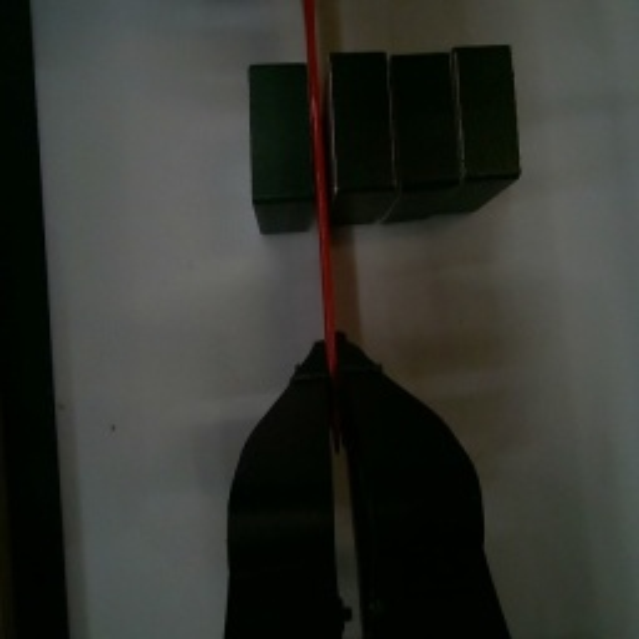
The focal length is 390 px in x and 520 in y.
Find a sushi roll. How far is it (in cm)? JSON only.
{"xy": [385, 138], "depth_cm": 11.4}
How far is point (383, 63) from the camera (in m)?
0.114
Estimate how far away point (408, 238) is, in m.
0.147
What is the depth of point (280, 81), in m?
0.116
